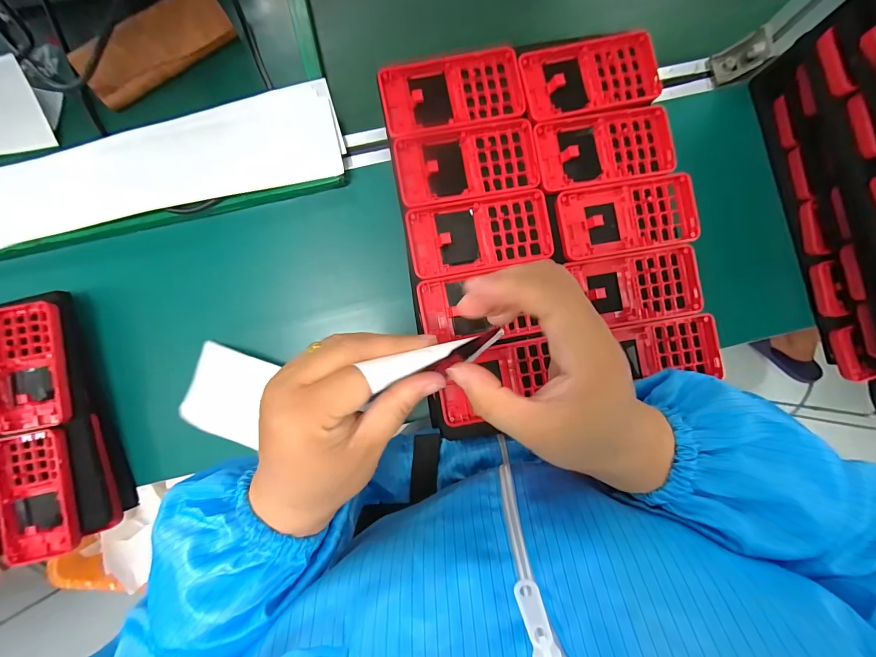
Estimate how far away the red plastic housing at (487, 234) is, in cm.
32.8
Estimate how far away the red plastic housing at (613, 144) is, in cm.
33.4
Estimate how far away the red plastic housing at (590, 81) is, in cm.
33.3
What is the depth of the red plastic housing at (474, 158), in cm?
33.0
